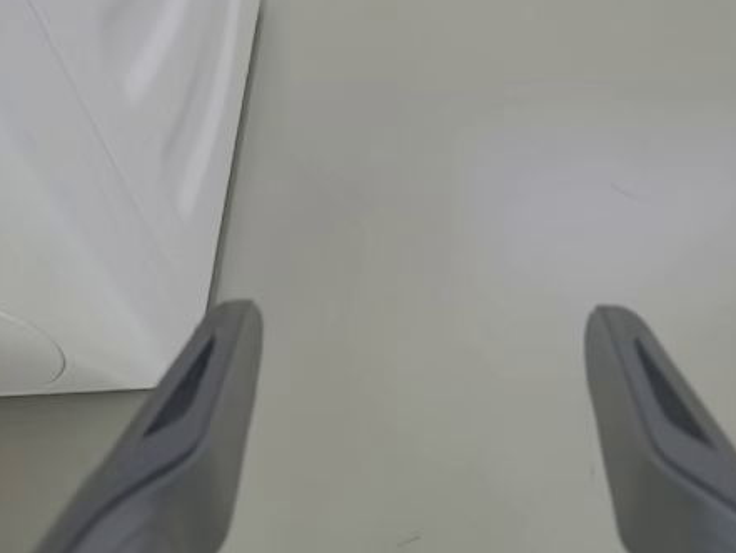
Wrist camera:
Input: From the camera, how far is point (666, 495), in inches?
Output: 3 in
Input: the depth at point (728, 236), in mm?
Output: 509 mm
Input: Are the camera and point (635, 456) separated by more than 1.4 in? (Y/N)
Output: Y
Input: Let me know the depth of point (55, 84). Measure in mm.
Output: 335 mm
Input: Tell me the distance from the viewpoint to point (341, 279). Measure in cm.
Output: 53 cm
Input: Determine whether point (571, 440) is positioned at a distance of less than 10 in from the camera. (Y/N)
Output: N
